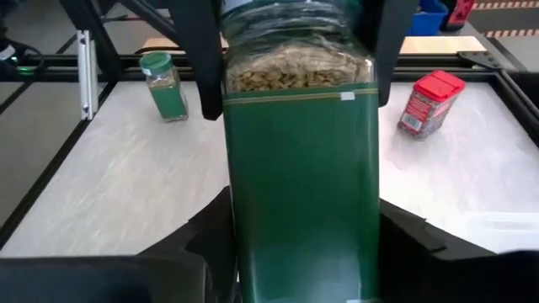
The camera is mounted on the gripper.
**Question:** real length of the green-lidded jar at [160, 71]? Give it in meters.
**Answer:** around 0.114 m

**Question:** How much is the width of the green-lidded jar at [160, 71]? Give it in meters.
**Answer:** around 0.047 m

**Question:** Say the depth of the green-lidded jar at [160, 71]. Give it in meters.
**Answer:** around 0.412 m

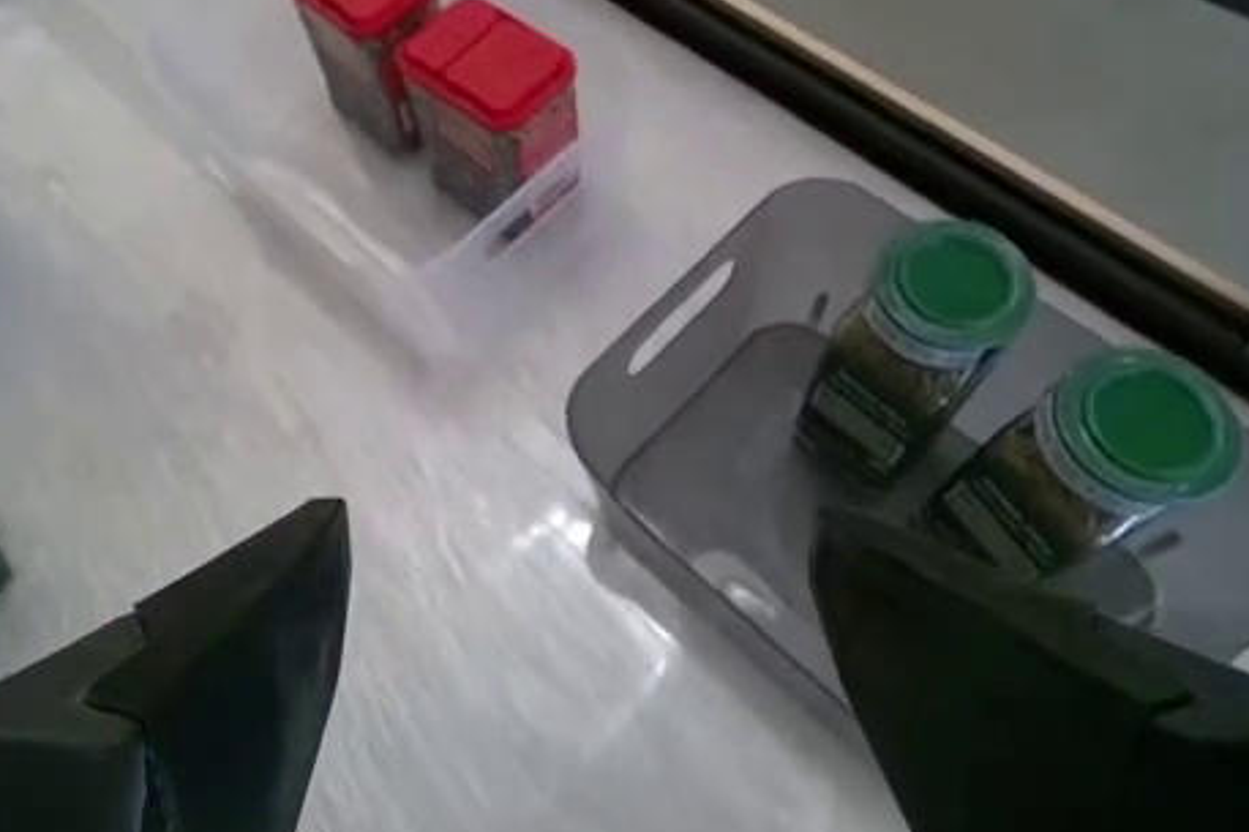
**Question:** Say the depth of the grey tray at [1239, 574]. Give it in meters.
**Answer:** around 0.309 m

